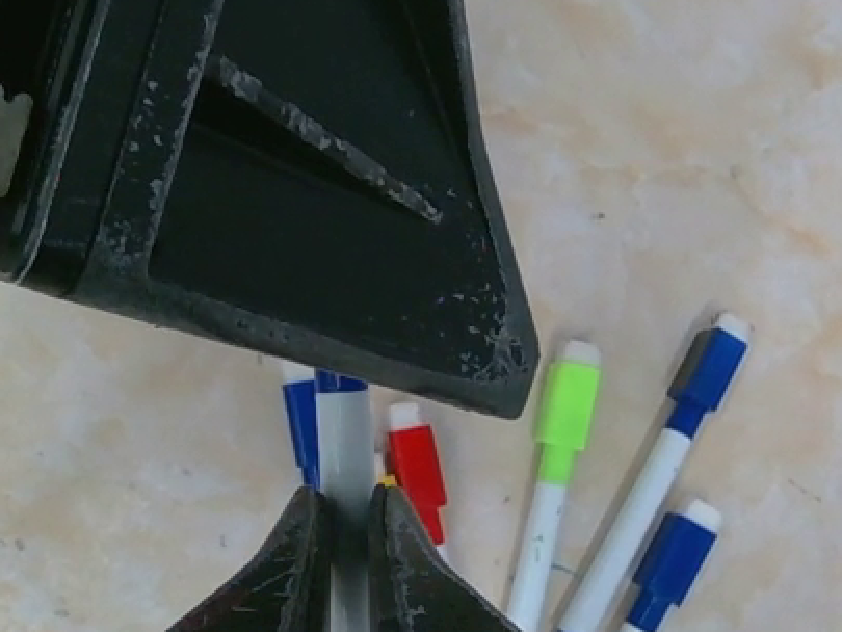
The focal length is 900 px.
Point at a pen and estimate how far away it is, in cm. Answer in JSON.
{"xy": [718, 350], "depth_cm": 26.2}
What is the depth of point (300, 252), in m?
0.111
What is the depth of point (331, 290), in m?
0.115
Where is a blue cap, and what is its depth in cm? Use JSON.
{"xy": [687, 531], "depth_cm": 25.6}
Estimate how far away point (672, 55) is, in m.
0.282
